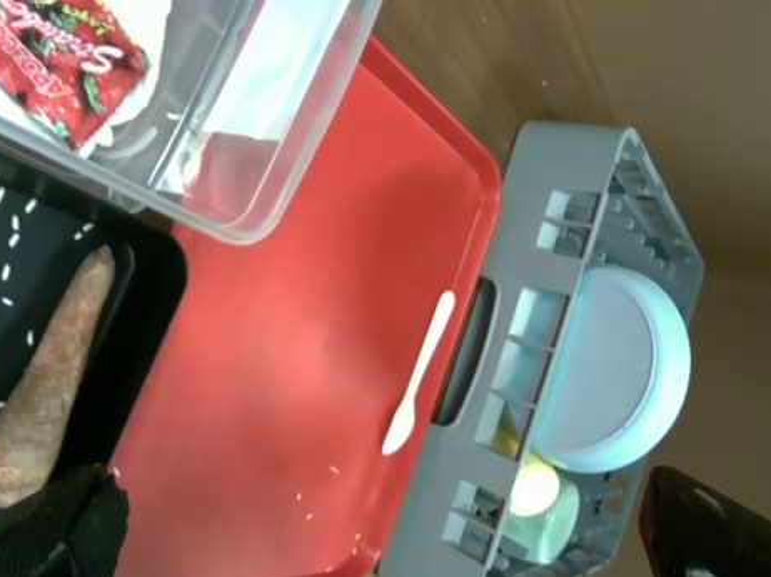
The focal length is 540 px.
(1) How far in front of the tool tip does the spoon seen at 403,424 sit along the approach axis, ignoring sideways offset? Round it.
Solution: approx. 0.32 metres
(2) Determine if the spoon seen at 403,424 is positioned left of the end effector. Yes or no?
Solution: no
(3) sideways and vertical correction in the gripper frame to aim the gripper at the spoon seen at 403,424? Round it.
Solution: right by 0.02 metres; down by 0.24 metres
